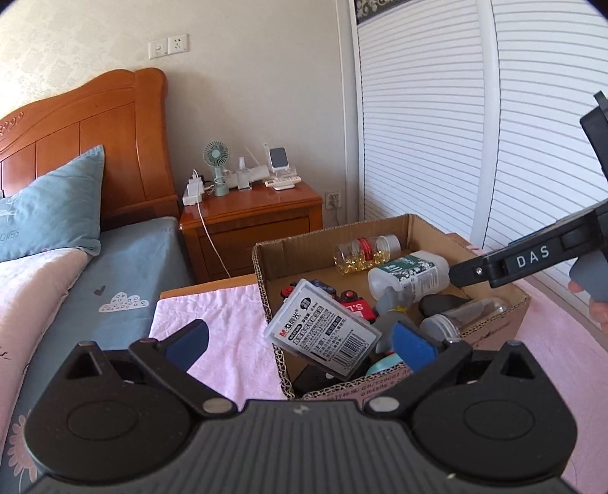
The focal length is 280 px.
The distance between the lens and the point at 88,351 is 71 mm.
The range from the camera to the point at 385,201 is 1169 mm.
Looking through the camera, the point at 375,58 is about 908 mm away.
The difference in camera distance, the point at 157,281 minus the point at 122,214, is -294 mm.
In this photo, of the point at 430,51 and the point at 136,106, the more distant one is the point at 136,106.
